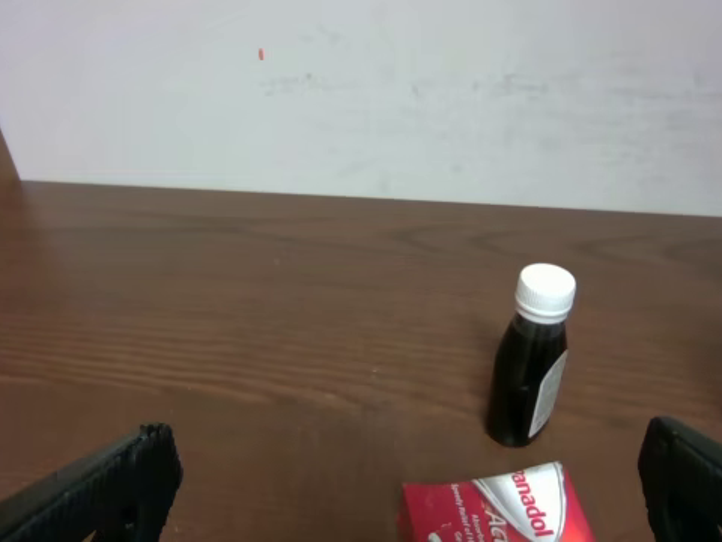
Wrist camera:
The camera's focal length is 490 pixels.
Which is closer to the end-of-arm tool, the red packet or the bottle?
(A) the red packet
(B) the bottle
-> (A) the red packet
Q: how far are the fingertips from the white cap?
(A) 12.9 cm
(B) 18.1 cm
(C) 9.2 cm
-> (B) 18.1 cm
